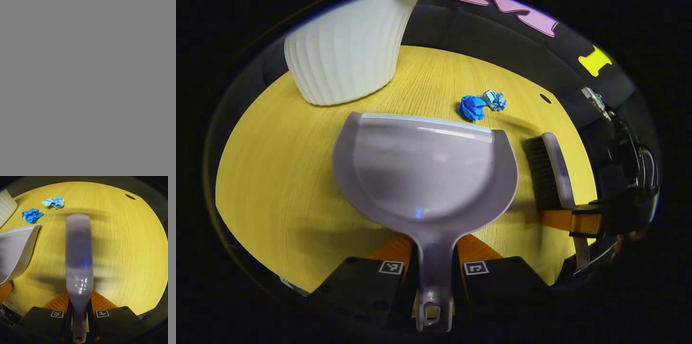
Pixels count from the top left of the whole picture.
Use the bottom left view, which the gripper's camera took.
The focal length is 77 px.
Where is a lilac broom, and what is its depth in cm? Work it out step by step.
Pixel: (78, 253)
Opposite edges: (65, 279), (93, 278)
Span in pixels = sqrt((93 - 65)^2 + (279 - 278)^2) = 28 px
Real span: about 3.5 cm
Depth = focal length * real span / span in pixels = 77 * 3.5 / 28 = 9.6 cm
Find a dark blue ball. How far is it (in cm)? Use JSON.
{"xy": [32, 215], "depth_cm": 12.9}
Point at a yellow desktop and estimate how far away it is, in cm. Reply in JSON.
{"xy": [128, 244], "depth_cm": 13.9}
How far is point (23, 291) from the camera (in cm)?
13.8
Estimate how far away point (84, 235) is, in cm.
9.9
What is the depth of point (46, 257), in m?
0.144
